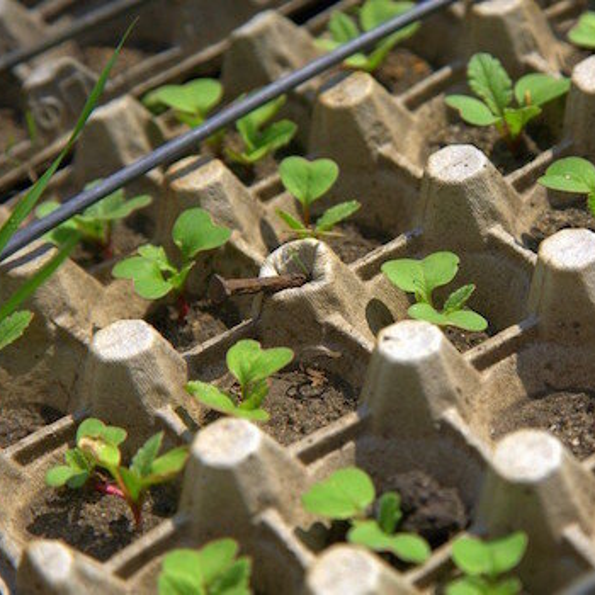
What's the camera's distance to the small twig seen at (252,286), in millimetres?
616 mm
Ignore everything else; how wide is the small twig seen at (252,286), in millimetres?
4 mm
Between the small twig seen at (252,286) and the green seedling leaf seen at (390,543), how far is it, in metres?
0.109 m
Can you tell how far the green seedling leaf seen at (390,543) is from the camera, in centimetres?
54.1 cm
